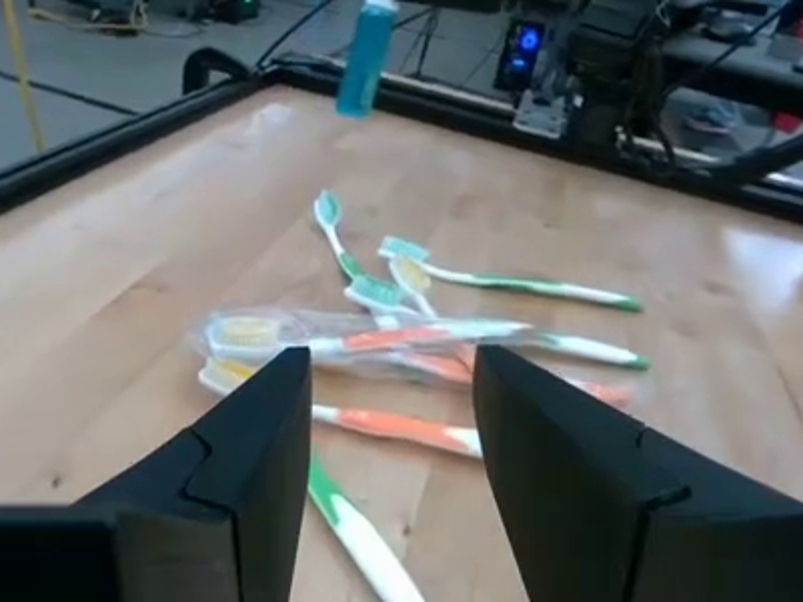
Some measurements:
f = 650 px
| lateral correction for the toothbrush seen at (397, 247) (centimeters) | right by 3.4 |
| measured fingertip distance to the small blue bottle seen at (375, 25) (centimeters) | 34.2 |
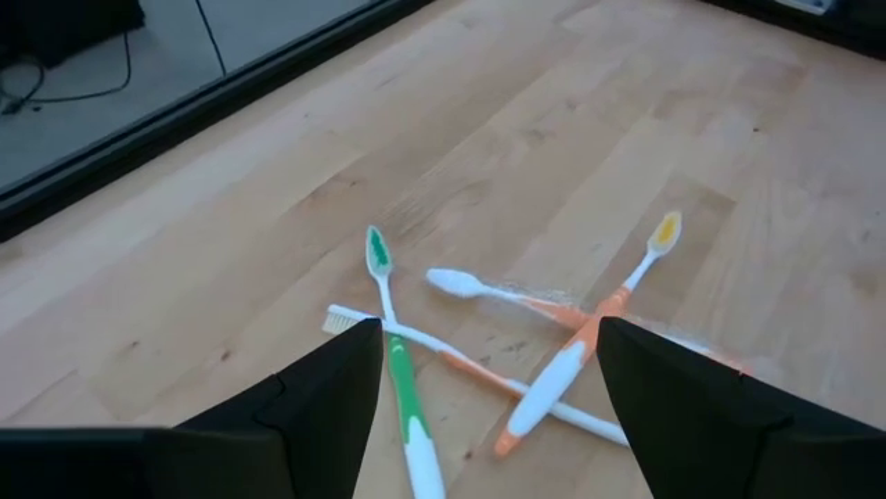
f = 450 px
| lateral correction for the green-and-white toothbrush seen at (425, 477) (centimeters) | left by 2.0 |
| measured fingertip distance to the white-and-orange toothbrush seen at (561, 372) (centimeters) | 13.5 |
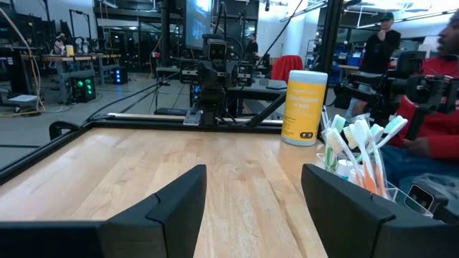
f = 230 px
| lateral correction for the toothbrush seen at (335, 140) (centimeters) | right by 13.0 |
